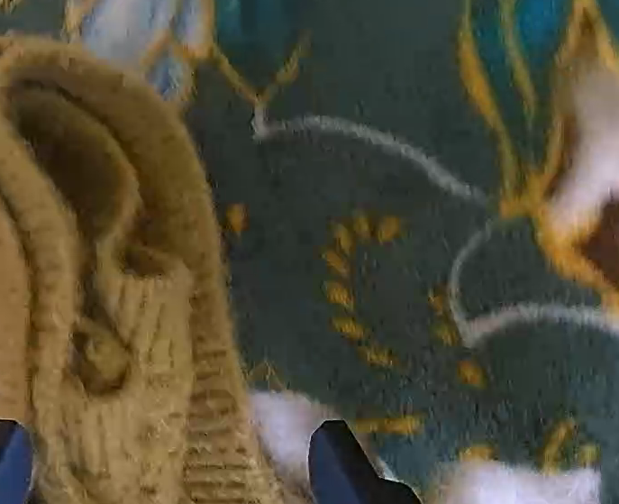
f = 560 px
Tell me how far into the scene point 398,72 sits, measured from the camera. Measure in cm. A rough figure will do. Estimated at 10 cm.
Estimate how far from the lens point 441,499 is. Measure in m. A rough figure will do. Maybe 0.10 m.
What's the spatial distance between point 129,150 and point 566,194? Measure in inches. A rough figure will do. approx 4 in
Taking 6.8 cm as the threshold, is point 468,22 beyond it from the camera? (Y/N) Y.
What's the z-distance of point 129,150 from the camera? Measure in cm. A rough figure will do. Around 13 cm.
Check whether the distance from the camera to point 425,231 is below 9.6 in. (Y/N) Y.
